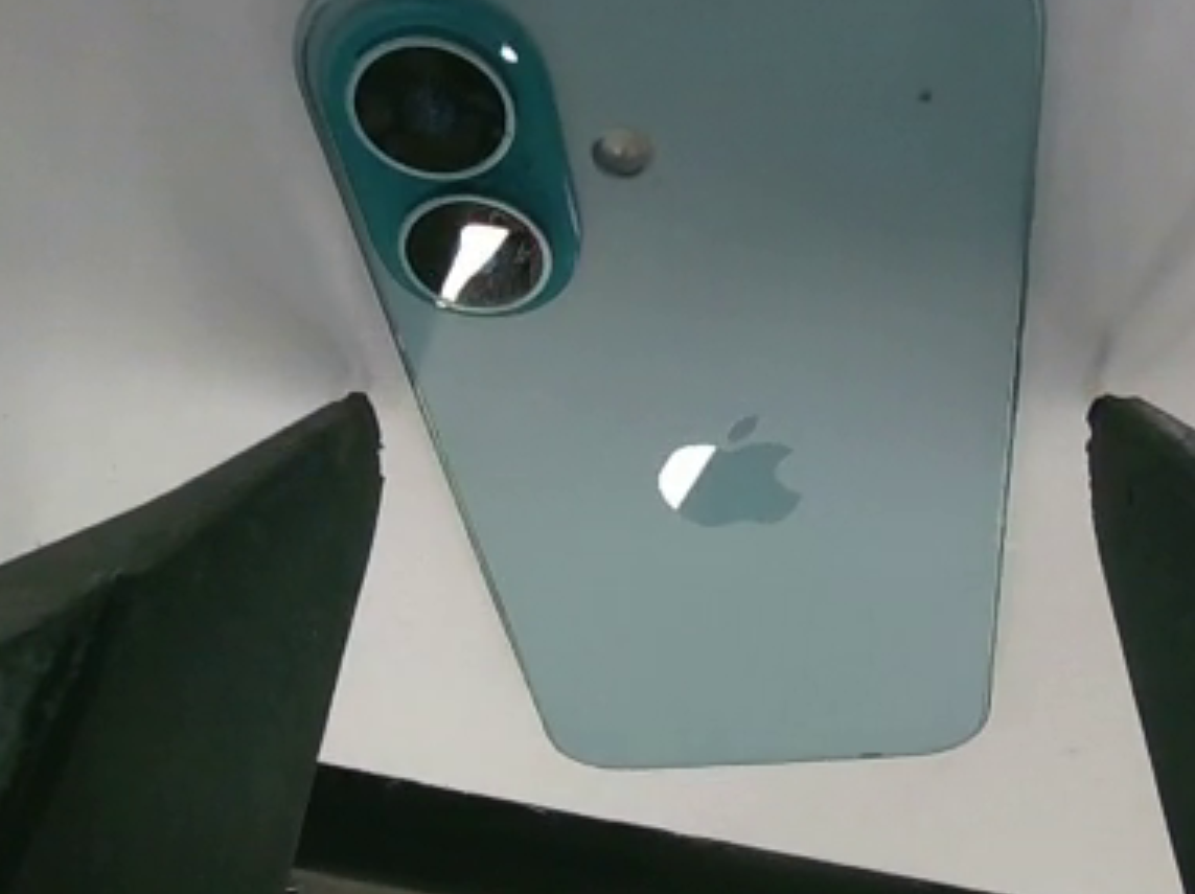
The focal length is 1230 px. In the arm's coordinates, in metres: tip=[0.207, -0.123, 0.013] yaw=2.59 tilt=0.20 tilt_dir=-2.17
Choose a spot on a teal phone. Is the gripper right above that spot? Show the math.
Teal phone: at (719, 374)
Spot straight below the gripper: (726, 388)
Gap right in the picture: about -0.001 m
Gap up in the picture: about 0.002 m
Picture right, in the arm's axes = (cos(yaw), sin(yaw)) = (cos(2.59), sin(2.59)) = (-0.852, 0.524)
Picture up, in the arm's axes = (-sin(yaw), cos(yaw)) = (-0.524, -0.852)
Move = gap right * picture right + gap up * picture up = -0.001 * (-0.852, 0.524) + 0.002 * (-0.524, -0.852) = (0.000, -0.002) m
New position = tip + move = (0.207, -0.123) + (0.000, -0.002) = (0.207, -0.125) m
Length of the move = sqrt(0.000^2 + (-0.002)^2) = 0.002 m
Lined up (within 0.02 m)? 0.002 < 0.02, so yes
